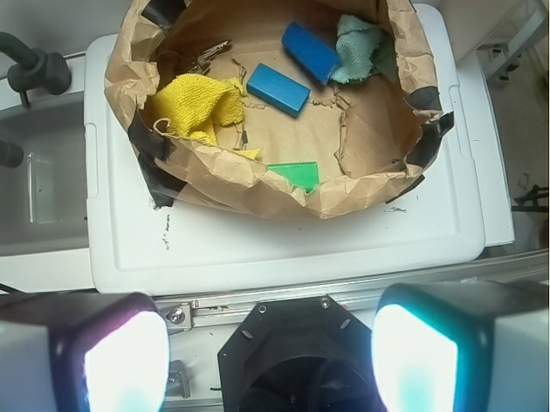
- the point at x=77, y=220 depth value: 0.32 m
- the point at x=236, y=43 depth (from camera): 0.30 m
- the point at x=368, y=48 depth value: 0.26 m
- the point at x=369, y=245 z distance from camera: 0.30 m
